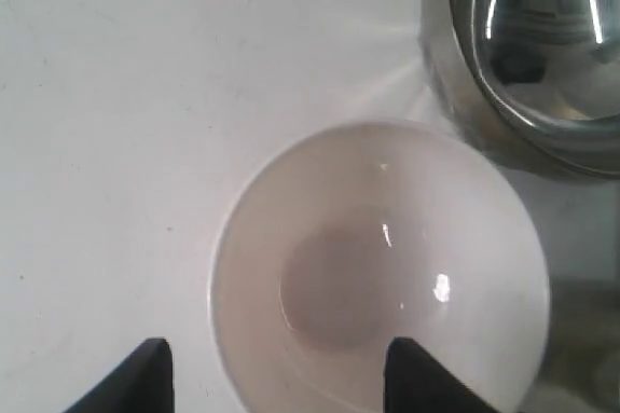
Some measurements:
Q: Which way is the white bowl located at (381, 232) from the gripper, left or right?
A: right
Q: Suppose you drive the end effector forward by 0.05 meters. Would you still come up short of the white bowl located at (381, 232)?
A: yes
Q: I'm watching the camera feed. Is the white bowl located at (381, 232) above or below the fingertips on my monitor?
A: above
